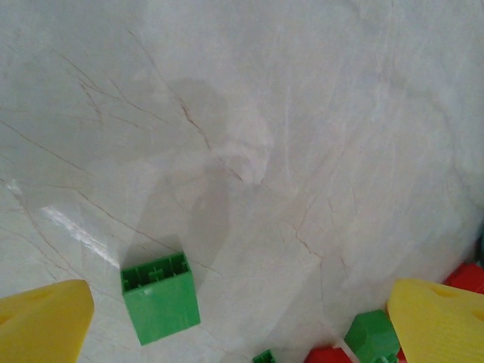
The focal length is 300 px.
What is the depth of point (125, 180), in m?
0.122
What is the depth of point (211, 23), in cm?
10.9
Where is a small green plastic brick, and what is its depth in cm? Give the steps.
Pixel: (159, 286)
Endpoints: (127, 309), (194, 288)
Span in the image = √((194 − 127)² + (309 − 288)²) = 70 px
True span ≈ 3.1 cm
Distance from the camera = focal length × true span / span in the image = 300 × 3.1 / 70 = 13.3 cm
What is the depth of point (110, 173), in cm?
11.8
